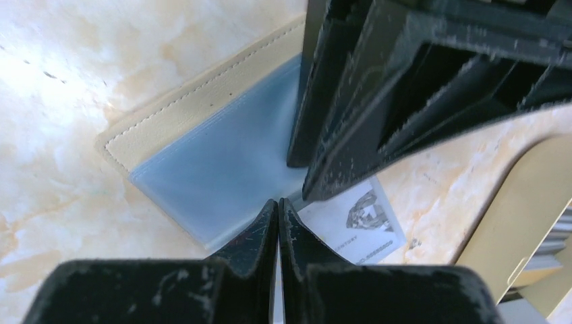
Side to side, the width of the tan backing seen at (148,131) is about 0.6in.
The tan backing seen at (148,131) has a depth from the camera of 4.9in.
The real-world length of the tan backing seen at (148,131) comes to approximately 4.1in.
